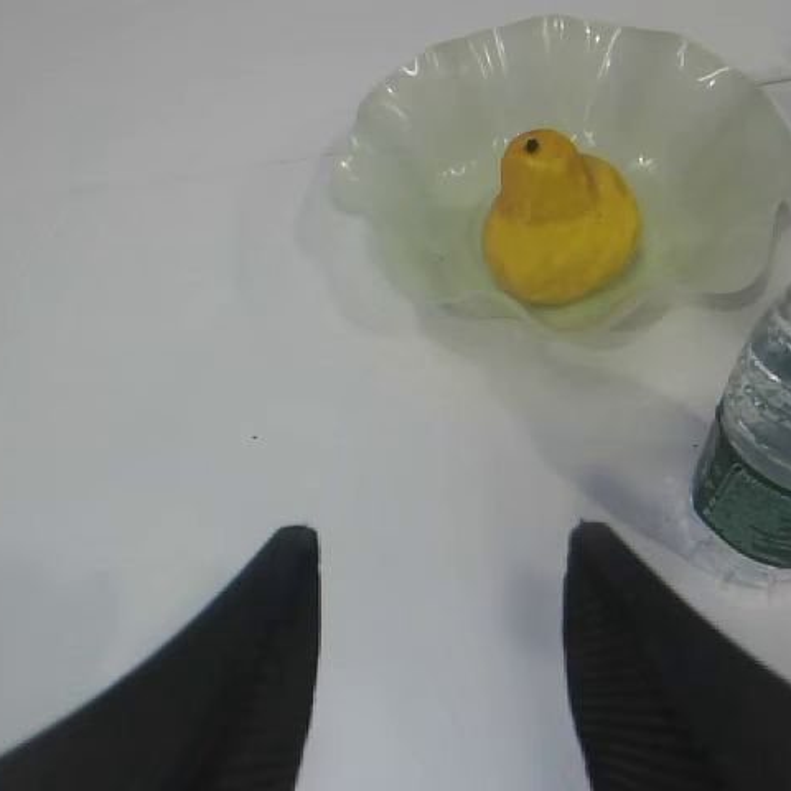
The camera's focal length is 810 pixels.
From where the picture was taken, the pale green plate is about 43.6 cm away.
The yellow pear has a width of 6.7 cm.
